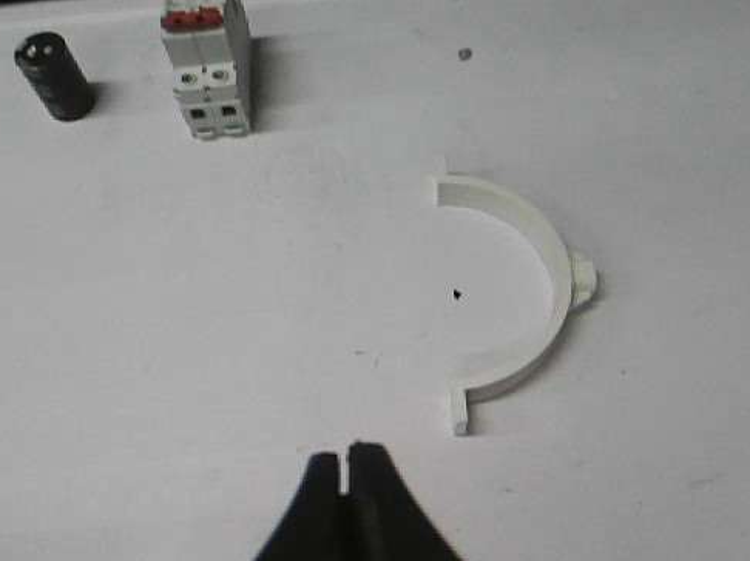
Prompt: How far should you strafe to line up with the cylinder at column 45, row 60?
A. 17.2 cm to the left
B. 17.2 cm to the right
Response: A.

Prompt: how far forward must the claw go to be level with the breaker at column 202, row 22
A. 15.0 cm
B. 70.9 cm
C. 32.6 cm
Response: C.

Prompt: pointing at the breaker at column 202, row 22: required horizontal and vertical move
A. 7.7 cm to the left, then 6.7 cm up
B. 7.7 cm to the right, then 6.7 cm down
C. 7.7 cm to the right, then 6.7 cm up
D. 7.7 cm to the left, then 6.7 cm down
Response: A.

Prompt: In the gripper's frame of reference, is the cylinder at column 45, row 60 up or down from the jaws' axis, and how much?
A. 4.6 cm up
B. 4.6 cm down
Response: A.

